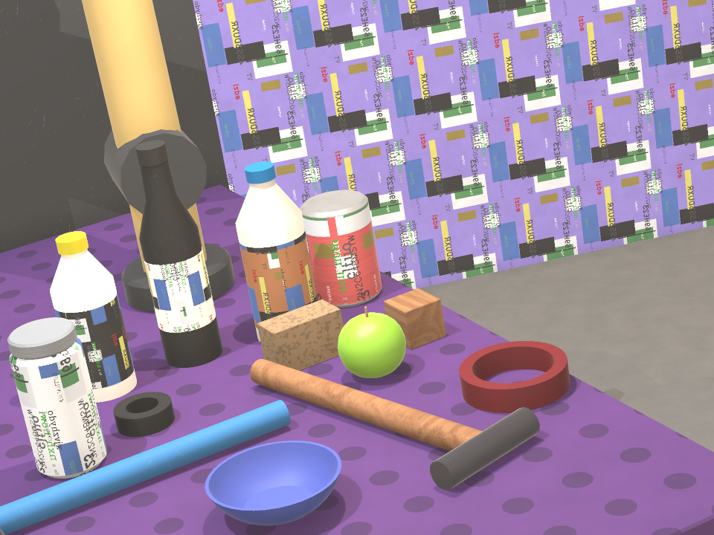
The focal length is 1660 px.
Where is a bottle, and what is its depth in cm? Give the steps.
Position in the image: (273, 247)
Edge pixels: (258, 162), (286, 312)
Apparent span = sqrt((286 - 258)^2 + (312 - 162)^2) = 153 px
Physical span: about 15.6 cm
Depth = focal length * physical span / apparent span = 1660 * 15.6 / 153 = 169.3 cm
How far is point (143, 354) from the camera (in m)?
1.75
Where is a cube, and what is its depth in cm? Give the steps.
Position in the image: (417, 316)
Edge pixels: (407, 292), (426, 342)
Apparent span = sqrt((426 - 407)^2 + (342 - 292)^2) = 53 px
Physical span: about 5.6 cm
Depth = focal length * physical span / apparent span = 1660 * 5.6 / 53 = 175.4 cm
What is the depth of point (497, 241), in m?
4.25
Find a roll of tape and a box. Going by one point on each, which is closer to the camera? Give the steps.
Roll of tape: at (517, 391), depth: about 149.1 cm
Box: at (302, 336), depth: about 164.3 cm
Compare the depths: 149.1 < 164.3
Closer: roll of tape
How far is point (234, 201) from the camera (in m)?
2.17
